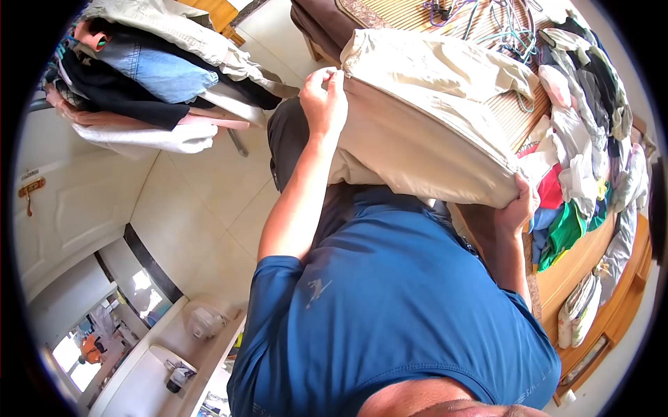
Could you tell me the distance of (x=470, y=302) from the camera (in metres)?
0.177

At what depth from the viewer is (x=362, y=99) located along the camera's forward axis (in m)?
0.366

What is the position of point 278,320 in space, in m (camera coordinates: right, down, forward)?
(-0.071, 0.125, 0.215)

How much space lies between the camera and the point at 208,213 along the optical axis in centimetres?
96.9

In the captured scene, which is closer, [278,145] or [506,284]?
[506,284]

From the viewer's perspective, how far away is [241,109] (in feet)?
1.554

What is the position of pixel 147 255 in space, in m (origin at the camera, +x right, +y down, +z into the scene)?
(-1.428, 0.331, 1.073)

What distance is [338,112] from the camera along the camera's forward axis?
0.310 meters

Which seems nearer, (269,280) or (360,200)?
(269,280)

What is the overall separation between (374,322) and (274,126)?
0.465 meters

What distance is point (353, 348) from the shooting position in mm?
159

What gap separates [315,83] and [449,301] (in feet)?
1.166

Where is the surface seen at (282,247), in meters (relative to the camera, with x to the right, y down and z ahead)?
(-0.091, 0.059, 0.332)

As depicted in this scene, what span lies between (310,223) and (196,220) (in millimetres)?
959

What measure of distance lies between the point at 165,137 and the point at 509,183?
2.034 feet

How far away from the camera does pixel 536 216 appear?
0.352 m

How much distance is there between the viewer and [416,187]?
36.7 cm

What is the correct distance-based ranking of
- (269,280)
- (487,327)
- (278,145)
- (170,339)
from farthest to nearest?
(170,339)
(278,145)
(269,280)
(487,327)

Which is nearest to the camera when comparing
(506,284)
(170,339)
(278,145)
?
(506,284)

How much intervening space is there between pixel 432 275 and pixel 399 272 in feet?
0.122

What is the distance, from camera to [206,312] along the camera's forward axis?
97.2 cm

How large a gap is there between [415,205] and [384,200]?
0.069 metres
